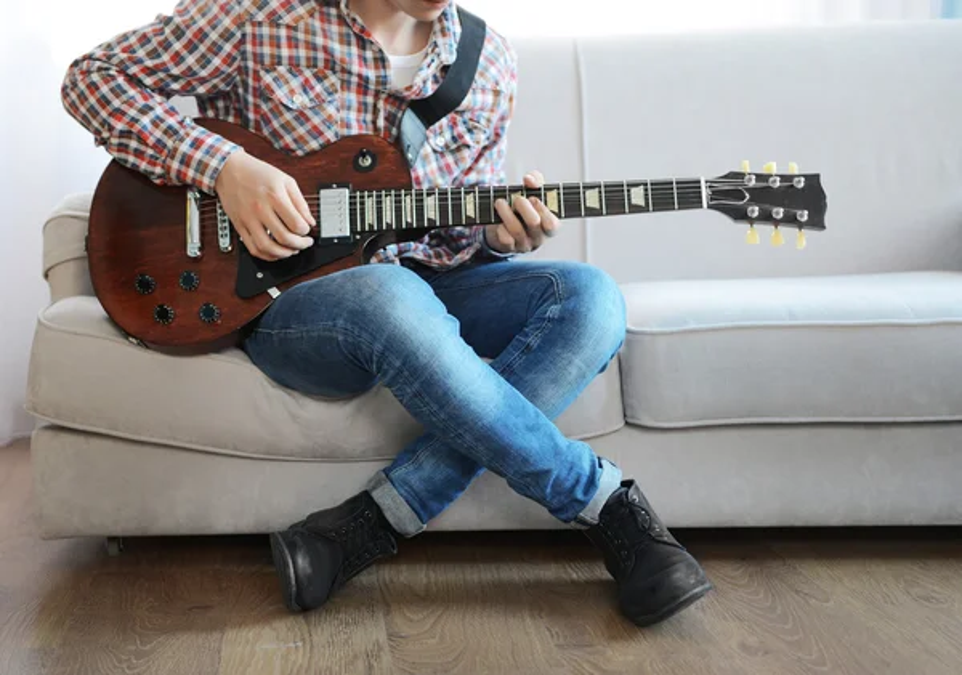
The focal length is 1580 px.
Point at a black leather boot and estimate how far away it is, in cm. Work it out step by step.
Location: (645, 558)
Opposite edges: (611, 496), (675, 611)
Size in the image = sqrt((675 - 611)**2 + (611 - 496)**2) = 132 px
Real size ~ 16.5 cm
Distance from the camera = focal length * real size / size in the image = 1580 * 16.5 / 132 = 197.5 cm
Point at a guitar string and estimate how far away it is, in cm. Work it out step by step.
Location: (509, 189)
Opposite edges: (206, 199), (744, 185)
Size in the image = sqrt((744 - 206)**2 + (199 - 185)**2) = 538 px
Real size ~ 70.8 cm
Distance from the camera = focal length * real size / size in the image = 1580 * 70.8 / 538 = 207.9 cm
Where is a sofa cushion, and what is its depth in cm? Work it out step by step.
Location: (225, 398)
Opposite edges: (32, 374), (619, 427)
Size in the image = sqrt((619 - 32)**2 + (427 - 374)**2) = 589 px
Real size ~ 79.1 cm
Distance from the camera = focal length * real size / size in the image = 1580 * 79.1 / 589 = 212.2 cm
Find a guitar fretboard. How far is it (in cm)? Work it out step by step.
Location: (549, 194)
Opposite edges: (350, 210), (703, 191)
Size in the image = sqrt((703 - 350)**2 + (210 - 191)**2) = 354 px
Real size ~ 46.6 cm
Distance from the camera = focal length * real size / size in the image = 1580 * 46.6 / 354 = 208.0 cm
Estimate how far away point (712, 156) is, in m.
2.726
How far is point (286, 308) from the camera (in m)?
2.037
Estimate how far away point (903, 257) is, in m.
2.705
